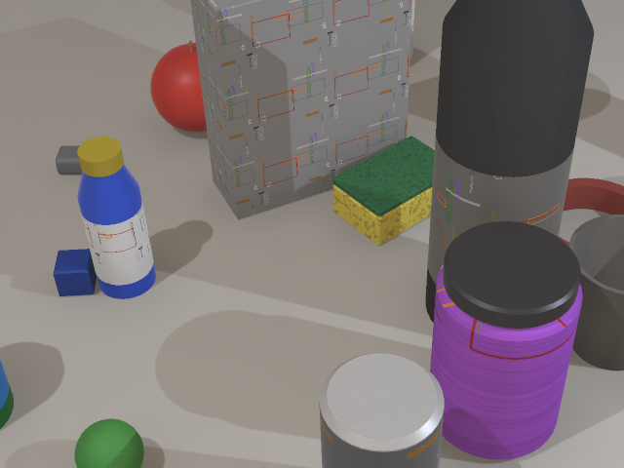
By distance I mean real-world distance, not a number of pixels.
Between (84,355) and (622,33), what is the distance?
64.4 centimetres

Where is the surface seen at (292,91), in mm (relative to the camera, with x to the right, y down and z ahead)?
(-15, -110, 764)

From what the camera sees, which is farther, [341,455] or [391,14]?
[391,14]

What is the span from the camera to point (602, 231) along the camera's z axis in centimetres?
68.4

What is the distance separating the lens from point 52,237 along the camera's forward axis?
31.96 inches

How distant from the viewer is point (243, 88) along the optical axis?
0.742 metres

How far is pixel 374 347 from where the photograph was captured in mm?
711

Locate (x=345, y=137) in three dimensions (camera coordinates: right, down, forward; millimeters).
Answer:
(28, -79, 817)

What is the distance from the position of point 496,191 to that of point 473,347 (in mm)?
103

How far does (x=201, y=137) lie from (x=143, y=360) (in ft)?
0.880

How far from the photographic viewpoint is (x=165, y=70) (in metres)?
0.871

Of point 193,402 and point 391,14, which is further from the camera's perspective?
point 391,14

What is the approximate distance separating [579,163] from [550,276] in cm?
32.5

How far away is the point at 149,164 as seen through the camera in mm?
881

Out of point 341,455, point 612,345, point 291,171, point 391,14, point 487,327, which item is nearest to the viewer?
point 341,455

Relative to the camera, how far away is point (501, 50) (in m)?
0.553

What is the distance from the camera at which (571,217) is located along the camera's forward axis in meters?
0.809
